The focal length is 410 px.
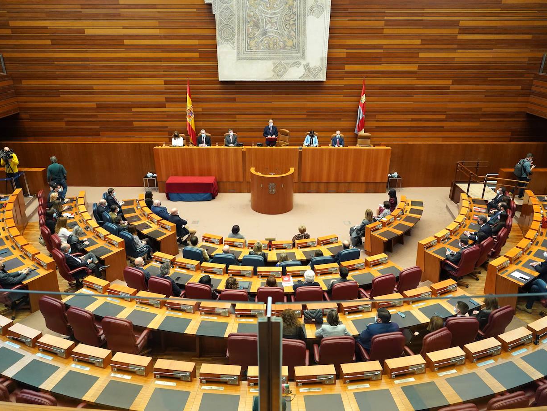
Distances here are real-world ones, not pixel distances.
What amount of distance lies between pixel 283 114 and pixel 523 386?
453 inches

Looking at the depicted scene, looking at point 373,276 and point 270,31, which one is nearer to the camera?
point 373,276

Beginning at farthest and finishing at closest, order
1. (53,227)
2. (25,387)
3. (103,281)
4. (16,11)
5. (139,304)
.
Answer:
1. (16,11)
2. (53,227)
3. (103,281)
4. (139,304)
5. (25,387)

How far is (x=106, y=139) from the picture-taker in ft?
45.8

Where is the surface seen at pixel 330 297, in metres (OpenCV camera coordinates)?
(0.87, 1.40, 6.19)

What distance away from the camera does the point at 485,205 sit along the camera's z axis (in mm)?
9842

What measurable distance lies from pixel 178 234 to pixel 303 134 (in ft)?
20.6

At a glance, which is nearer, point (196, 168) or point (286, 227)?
point (286, 227)

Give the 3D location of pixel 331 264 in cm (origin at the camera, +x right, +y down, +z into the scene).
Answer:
(100, 102, 709)

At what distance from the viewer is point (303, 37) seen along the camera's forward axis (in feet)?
41.3

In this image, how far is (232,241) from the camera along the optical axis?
8.47 meters

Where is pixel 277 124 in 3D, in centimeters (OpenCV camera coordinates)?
(15, -273, 1385)

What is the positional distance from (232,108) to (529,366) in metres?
11.6

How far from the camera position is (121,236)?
26.8ft

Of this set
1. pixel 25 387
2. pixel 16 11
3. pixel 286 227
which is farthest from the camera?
pixel 16 11

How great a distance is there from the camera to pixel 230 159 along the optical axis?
12.5 meters

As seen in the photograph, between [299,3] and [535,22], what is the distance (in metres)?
7.44

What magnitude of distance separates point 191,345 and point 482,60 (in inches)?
515

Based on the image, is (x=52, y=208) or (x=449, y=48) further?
(x=449, y=48)

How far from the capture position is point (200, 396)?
3472mm

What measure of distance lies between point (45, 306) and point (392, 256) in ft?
23.4

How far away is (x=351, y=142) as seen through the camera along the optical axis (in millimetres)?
14012

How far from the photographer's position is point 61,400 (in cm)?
342
